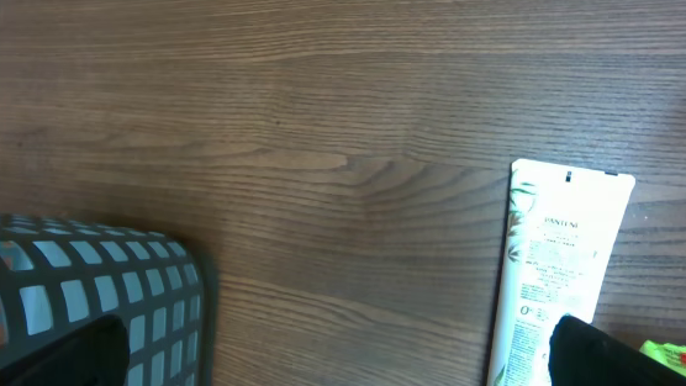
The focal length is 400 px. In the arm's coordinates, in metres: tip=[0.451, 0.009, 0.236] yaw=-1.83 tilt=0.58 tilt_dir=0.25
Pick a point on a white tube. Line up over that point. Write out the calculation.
White tube: pixel (569, 200)
Where the gripper would land: (422, 252)
Gap right in the picture ≈ 0.103 m
Gap up in the picture ≈ 0.042 m
Picture right, in the arm's axes = (cos(yaw), sin(yaw)) = (cos(-1.83), sin(-1.83)) = (-0.256, -0.967)
Picture up, in the arm's axes = (-sin(yaw), cos(yaw)) = (0.967, -0.256)
Move = gap right · picture right + gap up · picture up = 0.103 · (-0.256, -0.967) + 0.042 · (0.967, -0.256) = (0.014, -0.110) m
Target = tip + move = (0.451, 0.009) + (0.014, -0.110) = (0.465, -0.101) m
Distance to move = √(0.014² + (-0.110)²) = 0.111 m
Lined up already (within 0.02 m)? 0.111 ≥ 0.02, so no
